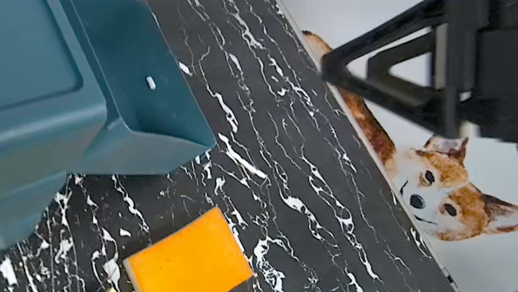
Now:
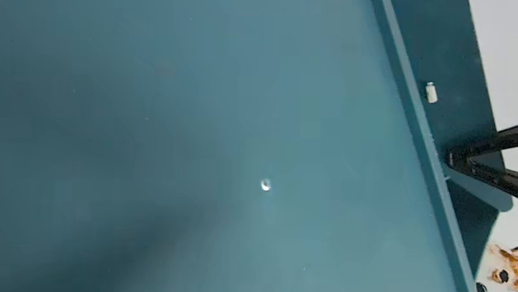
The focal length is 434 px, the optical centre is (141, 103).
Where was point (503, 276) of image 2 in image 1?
[429, 177]
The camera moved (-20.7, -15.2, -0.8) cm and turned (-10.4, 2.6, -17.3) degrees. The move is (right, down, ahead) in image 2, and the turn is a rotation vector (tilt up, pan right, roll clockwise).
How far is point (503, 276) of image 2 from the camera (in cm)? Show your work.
Match in image 1: (429, 177)
Lens distortion: small, but non-square pixels can throw off triangulation
Depth: about 67.6 cm
